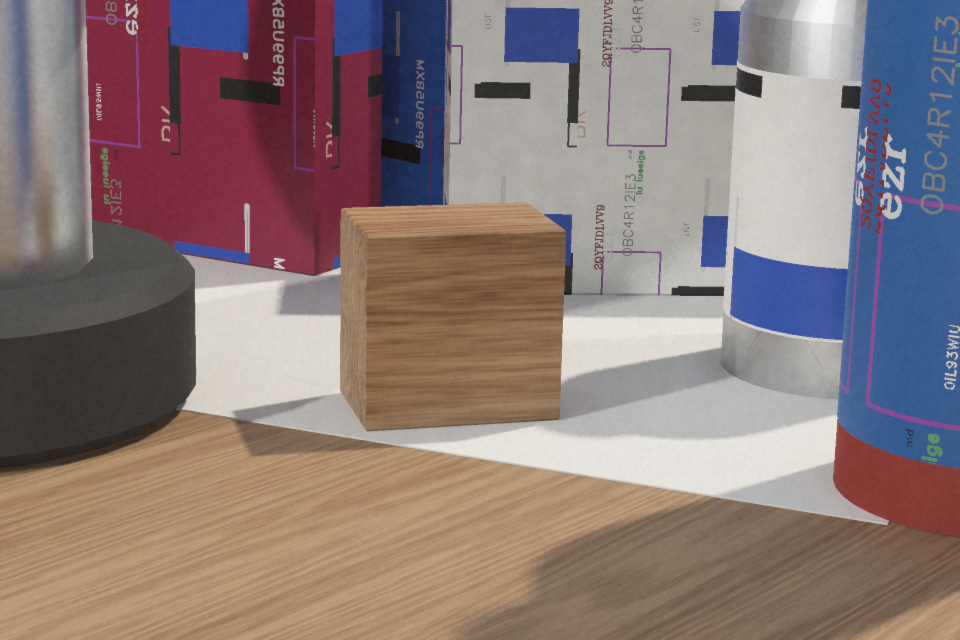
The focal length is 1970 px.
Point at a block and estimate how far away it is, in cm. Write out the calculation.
Location: (451, 315)
Edge pixels: (340, 316), (562, 316)
Size in the image = 562 - 340 = 222 px
Physical size ≈ 5.6 cm
Depth = focal length × physical size / size in the image = 1970 × 5.6 / 222 = 49.7 cm
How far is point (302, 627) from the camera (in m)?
0.362
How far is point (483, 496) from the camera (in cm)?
43.2
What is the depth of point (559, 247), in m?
0.472
